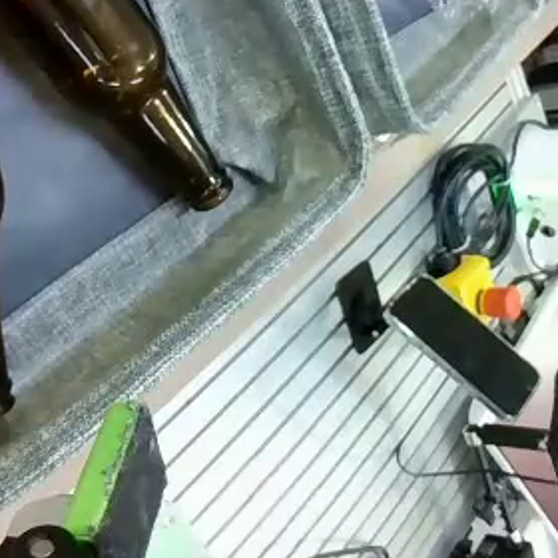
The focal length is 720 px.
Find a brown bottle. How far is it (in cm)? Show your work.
Pixel: (100, 46)
Endpoints: (55, 79), (143, 14)
Apparent span = √((143 - 55)² + (79 - 14)²) = 109 px
True span ≈ 5.1 cm
Distance from the camera = focal length · true span / apparent span = 720 · 5.1 / 109 = 33.7 cm
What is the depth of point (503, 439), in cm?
74.1
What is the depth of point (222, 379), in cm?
60.8
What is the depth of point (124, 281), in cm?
36.4
